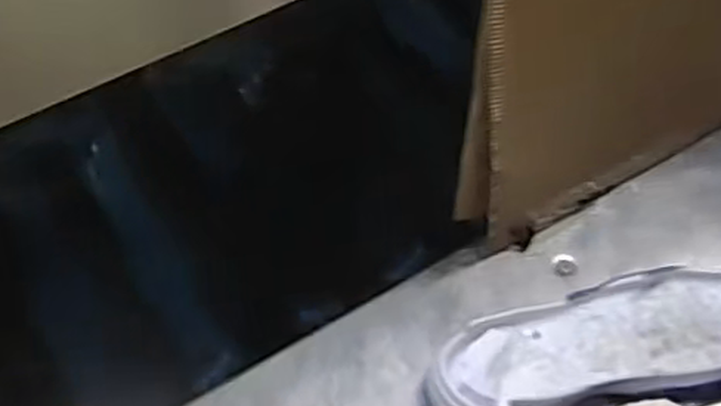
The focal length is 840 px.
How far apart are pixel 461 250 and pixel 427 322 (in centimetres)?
7.6

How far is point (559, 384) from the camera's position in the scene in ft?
2.024

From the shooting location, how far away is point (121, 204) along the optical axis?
2.750ft

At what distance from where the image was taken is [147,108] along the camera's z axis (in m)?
0.860

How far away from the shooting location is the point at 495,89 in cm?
55.5

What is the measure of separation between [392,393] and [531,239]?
0.190m

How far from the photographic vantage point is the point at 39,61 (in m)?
0.779

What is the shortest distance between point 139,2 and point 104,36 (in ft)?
0.156

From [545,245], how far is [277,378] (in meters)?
0.256

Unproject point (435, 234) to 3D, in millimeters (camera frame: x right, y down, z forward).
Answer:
(66, 27, 751)

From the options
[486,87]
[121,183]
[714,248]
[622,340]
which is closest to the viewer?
[486,87]

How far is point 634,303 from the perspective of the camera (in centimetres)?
67.5

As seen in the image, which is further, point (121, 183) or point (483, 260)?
point (121, 183)

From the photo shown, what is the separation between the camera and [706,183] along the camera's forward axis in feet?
2.529

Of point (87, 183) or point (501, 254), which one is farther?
point (87, 183)

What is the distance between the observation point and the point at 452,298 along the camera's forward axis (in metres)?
0.689

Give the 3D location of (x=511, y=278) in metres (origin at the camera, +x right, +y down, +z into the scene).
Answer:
(0.127, 0.063, 0.713)

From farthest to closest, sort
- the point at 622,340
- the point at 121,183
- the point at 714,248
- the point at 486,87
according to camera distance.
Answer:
the point at 121,183
the point at 714,248
the point at 622,340
the point at 486,87

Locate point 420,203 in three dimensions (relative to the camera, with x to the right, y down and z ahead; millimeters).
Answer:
(54, 0, 757)

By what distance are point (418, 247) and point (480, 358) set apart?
16.4 centimetres

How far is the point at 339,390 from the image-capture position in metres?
0.650

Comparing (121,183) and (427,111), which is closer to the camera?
(427,111)

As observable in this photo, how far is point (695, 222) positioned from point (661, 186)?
0.153ft
